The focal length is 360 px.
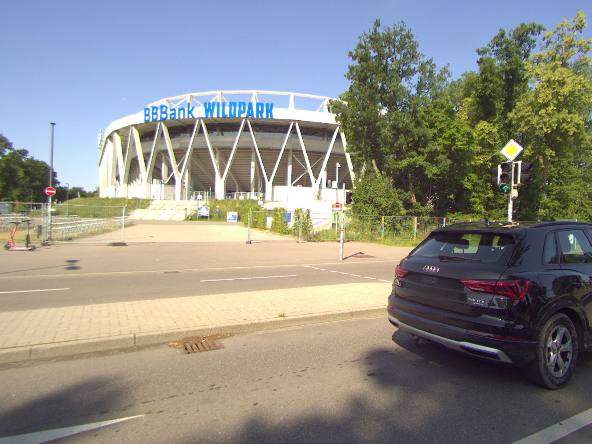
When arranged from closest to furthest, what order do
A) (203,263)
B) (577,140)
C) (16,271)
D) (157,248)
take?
(16,271), (203,263), (157,248), (577,140)

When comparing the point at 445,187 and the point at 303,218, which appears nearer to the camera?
the point at 303,218

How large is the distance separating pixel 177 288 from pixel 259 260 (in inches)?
263

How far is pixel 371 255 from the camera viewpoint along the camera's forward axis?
17872 mm

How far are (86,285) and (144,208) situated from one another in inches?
2481

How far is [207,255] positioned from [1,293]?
8593mm

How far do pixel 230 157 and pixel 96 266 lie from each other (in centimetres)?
6702

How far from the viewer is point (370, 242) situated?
80.6 feet

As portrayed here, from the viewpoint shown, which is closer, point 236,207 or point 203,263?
point 203,263

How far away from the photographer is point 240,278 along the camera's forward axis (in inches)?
398

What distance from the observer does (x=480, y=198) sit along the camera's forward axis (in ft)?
121

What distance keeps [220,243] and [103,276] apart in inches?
415

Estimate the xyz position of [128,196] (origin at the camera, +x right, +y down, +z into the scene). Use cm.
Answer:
(-3345, -496, 7545)

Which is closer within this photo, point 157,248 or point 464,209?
point 157,248

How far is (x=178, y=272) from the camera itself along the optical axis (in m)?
11.8

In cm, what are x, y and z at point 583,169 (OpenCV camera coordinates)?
(3839, -676, 4616)

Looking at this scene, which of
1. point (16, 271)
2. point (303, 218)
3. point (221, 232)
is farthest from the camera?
point (221, 232)

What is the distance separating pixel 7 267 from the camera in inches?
466

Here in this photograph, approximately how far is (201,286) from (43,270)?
246 inches

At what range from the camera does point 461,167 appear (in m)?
33.9

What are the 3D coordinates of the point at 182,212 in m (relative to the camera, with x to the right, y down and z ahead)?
(-19.60, -1.55, 64.84)

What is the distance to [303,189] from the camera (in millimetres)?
78557

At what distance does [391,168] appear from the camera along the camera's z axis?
105 feet
